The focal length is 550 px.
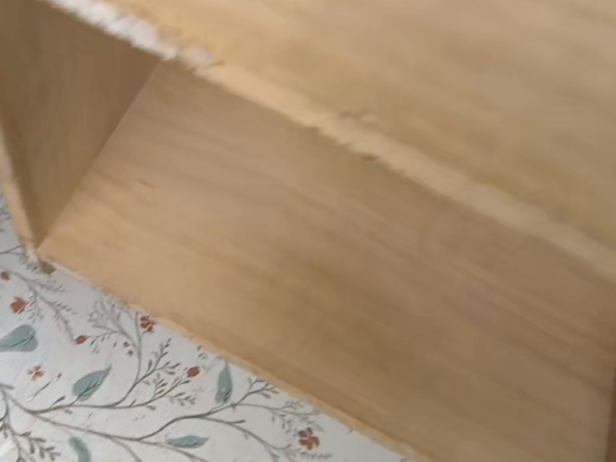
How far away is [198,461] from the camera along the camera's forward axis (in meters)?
0.36

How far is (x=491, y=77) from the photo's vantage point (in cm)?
17.2

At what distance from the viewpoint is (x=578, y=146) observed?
17.0cm

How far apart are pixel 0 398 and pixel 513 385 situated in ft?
1.11

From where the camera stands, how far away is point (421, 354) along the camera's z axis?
0.37m

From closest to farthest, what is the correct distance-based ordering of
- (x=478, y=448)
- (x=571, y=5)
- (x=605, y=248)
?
(x=605, y=248)
(x=571, y=5)
(x=478, y=448)

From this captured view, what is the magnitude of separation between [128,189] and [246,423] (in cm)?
17.5

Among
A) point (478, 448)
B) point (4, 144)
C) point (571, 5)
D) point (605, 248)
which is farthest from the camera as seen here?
point (478, 448)

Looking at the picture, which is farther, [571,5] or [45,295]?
[45,295]

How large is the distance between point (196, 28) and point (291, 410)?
0.995 ft

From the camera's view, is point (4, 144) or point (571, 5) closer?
point (571, 5)

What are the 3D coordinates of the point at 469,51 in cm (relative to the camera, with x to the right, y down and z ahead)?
(4.2, -4.7, 17.4)

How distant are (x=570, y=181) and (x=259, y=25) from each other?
0.297 ft

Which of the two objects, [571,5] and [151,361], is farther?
[151,361]

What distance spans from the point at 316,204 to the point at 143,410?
0.18 meters

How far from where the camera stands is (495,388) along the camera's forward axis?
38.1 centimetres

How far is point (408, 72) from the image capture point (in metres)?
0.16

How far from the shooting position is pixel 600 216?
0.532ft

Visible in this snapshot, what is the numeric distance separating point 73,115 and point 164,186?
0.282 feet

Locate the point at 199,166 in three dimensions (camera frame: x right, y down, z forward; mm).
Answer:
(-79, -42, 382)

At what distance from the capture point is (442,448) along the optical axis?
1.151 feet

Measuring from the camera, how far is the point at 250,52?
0.497ft

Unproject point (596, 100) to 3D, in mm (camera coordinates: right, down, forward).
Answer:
(77, -33, 180)
